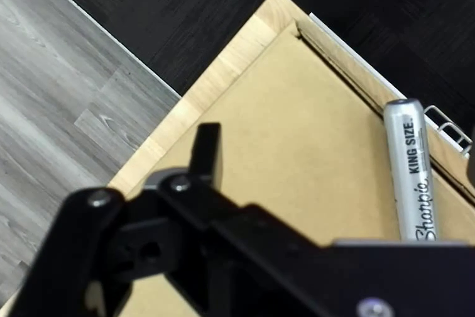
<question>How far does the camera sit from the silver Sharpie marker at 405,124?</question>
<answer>24.8 cm</answer>
